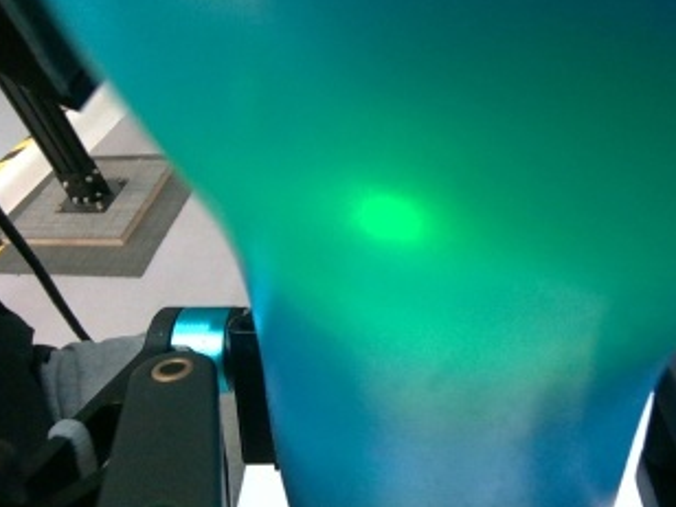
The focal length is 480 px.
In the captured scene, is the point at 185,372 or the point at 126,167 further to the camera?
the point at 126,167

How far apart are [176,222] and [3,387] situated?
1165mm

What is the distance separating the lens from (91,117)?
2.093 meters

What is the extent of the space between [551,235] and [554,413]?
0.085ft

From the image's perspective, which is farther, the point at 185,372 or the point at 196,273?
the point at 196,273

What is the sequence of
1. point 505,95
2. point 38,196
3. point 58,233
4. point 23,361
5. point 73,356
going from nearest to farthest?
point 505,95
point 23,361
point 73,356
point 58,233
point 38,196

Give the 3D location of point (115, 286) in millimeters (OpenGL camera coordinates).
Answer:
(-585, -87, -1280)

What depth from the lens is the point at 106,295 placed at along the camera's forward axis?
125.8 centimetres

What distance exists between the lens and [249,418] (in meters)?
0.092

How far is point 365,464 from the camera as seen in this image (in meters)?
0.067

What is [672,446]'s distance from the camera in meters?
0.068

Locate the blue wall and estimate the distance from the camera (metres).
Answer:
[444,211], 0.048 metres

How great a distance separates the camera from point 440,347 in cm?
5.6

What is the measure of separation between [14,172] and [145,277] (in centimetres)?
81.5

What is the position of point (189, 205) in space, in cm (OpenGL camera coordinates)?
(-45.8, 15.0, -150.2)

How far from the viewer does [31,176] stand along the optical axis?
171.1 cm

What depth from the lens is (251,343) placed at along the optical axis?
0.088 m
